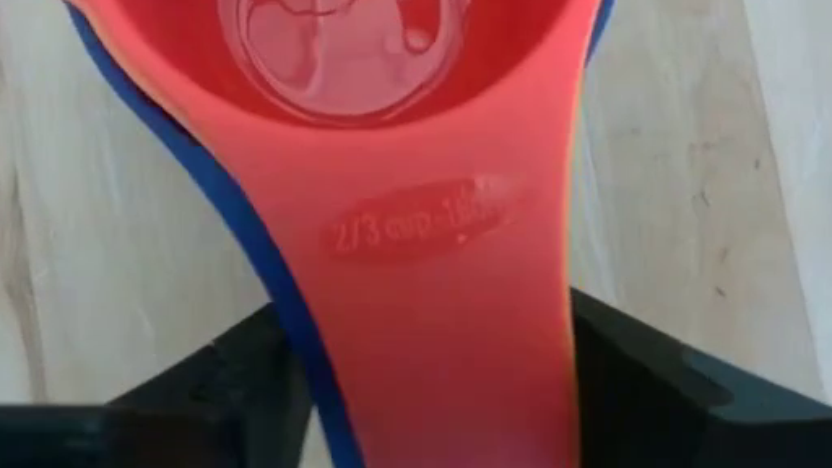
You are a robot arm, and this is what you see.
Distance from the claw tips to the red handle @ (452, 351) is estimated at 1.5 in.
